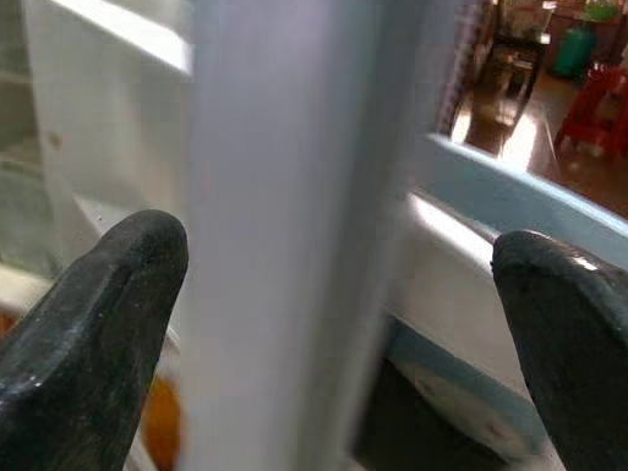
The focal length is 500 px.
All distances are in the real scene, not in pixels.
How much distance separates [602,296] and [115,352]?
2.68 inches

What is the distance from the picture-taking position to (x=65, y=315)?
63 mm

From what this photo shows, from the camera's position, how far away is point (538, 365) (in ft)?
0.279

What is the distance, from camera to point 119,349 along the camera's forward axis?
0.228 ft

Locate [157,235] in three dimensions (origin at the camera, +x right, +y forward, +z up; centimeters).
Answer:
(-2.8, 8.7, 0.0)

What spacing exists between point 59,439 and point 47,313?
1.5cm

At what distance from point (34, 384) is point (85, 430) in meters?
0.011

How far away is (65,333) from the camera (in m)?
0.060

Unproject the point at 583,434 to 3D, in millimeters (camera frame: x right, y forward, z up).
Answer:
(40, 76, -29)

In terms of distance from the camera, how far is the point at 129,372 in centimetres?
7.3

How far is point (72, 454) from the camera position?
0.060 meters

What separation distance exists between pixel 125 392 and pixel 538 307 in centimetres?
6.6

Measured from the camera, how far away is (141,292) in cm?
7.6

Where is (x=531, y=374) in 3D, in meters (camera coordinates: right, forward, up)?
(0.037, 0.088, -0.024)

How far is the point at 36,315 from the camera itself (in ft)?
0.208

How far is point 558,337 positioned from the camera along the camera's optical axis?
0.078m

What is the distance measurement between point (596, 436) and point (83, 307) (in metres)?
0.073

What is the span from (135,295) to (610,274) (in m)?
0.071
